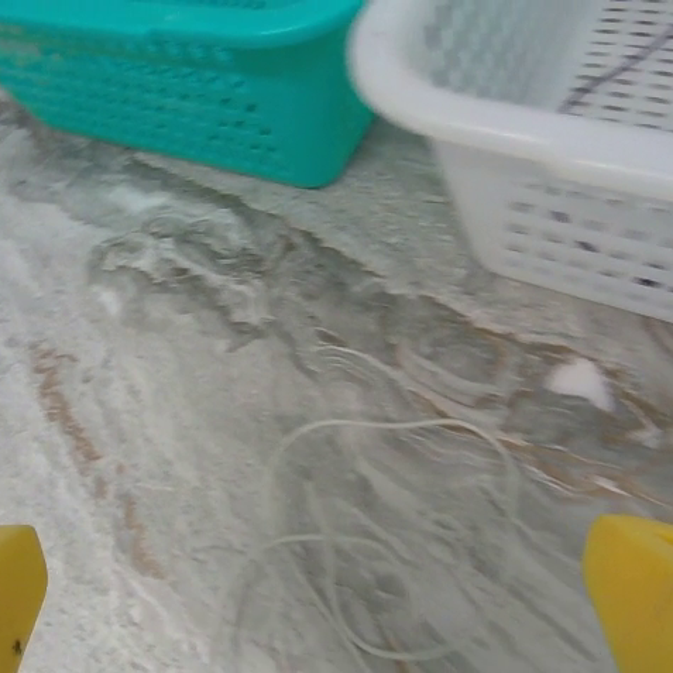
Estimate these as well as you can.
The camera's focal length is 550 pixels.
If this photo were printed on thin paper and viewed from the printed side, on which side would the white basket at (631,215) be: left or right?
A: right
B: left
A

Someone sees this photo reflected in a mirror. Which half, right or left, should they look at to find the part of the white basket at (631,215)?
A: right
B: left
B

